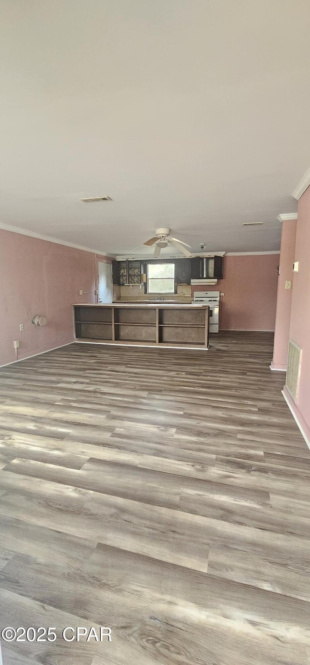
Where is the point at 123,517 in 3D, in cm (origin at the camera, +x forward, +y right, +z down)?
(162, -18, 106)

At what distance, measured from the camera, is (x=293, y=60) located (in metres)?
1.36

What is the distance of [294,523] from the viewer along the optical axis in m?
1.58

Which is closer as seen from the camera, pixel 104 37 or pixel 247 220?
pixel 104 37

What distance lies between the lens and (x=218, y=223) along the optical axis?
4.69 metres

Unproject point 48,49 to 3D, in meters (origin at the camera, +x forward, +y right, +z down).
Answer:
(1.28, -0.49, -1.29)

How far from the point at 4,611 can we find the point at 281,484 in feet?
5.43

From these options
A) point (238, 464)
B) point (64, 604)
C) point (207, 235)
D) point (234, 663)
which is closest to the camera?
point (234, 663)

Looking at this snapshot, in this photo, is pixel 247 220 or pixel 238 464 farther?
pixel 247 220

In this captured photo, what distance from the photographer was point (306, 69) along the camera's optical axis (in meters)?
1.41

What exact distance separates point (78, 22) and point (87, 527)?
2377mm

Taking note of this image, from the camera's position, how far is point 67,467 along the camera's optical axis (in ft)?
6.81

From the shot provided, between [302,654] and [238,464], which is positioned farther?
[238,464]

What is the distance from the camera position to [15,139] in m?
2.04

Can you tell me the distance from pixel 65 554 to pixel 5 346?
416 cm

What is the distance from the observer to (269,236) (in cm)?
575

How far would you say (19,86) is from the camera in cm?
151

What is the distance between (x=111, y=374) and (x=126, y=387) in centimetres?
60

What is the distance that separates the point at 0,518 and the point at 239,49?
107 inches

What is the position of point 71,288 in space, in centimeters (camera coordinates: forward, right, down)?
(669, -198, -106)

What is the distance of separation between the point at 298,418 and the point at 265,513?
53.5 inches

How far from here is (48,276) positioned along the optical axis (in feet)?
19.2

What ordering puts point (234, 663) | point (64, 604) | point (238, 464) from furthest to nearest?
point (238, 464) > point (64, 604) > point (234, 663)
